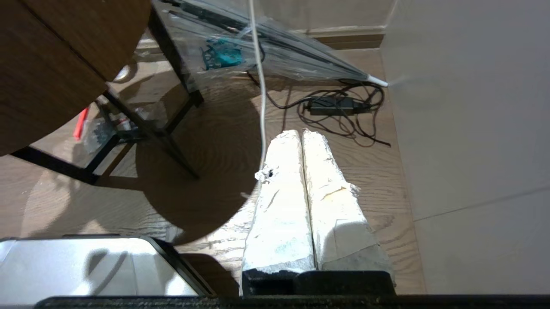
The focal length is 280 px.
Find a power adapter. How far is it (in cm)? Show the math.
Position in the image: (323, 105)
Edges: (305, 106), (370, 106)
Size in the image = 370 - 305 = 65 px
Physical size ≈ 17.6 cm
Distance = focal length × physical size / size in the image = 280 × 17.6 / 65 = 75.8 cm
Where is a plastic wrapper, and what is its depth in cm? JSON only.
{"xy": [211, 26], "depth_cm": 64.8}
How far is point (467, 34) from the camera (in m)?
0.422
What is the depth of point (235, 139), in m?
0.797
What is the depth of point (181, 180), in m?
0.776
